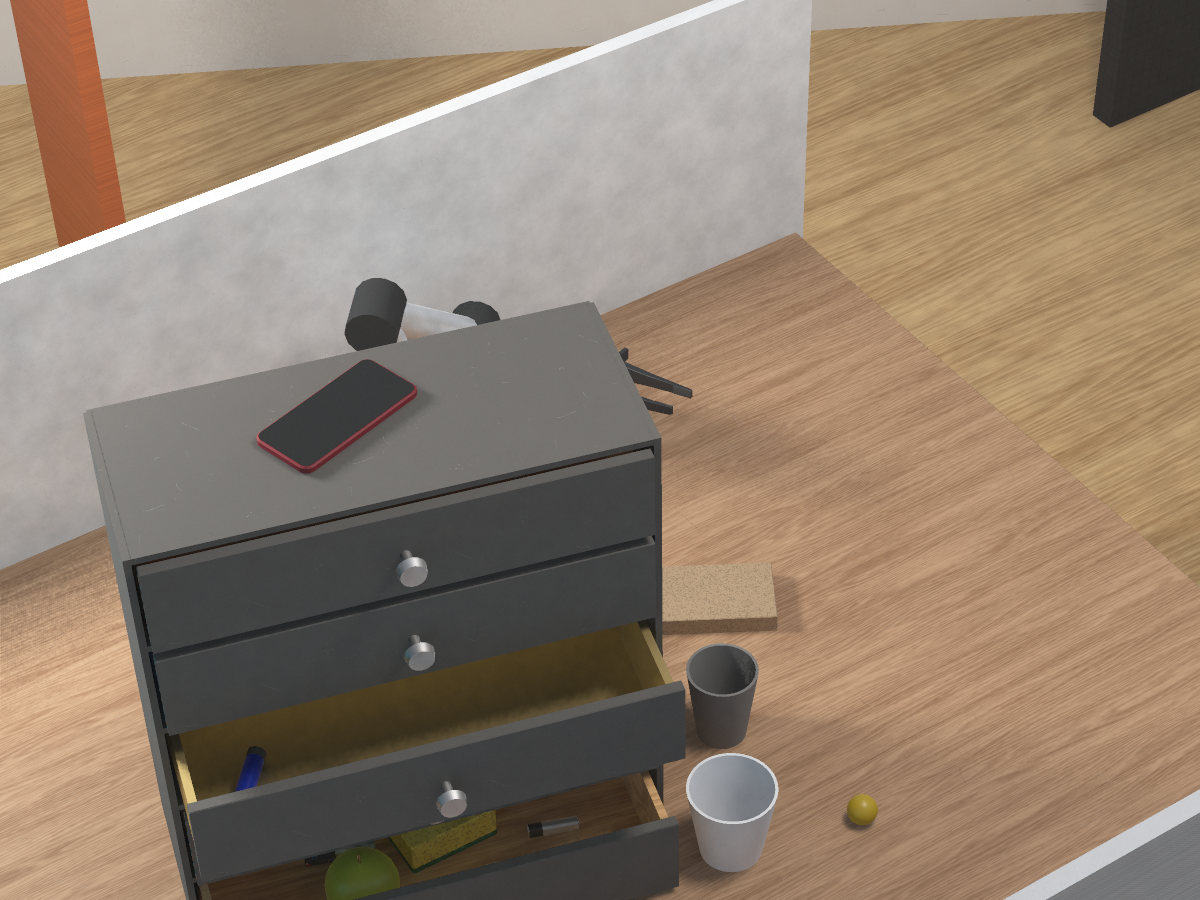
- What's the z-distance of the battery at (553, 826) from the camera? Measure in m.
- Approximately 2.68 m
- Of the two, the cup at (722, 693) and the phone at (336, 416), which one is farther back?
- The cup
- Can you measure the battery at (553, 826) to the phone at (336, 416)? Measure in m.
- Approximately 0.55 m
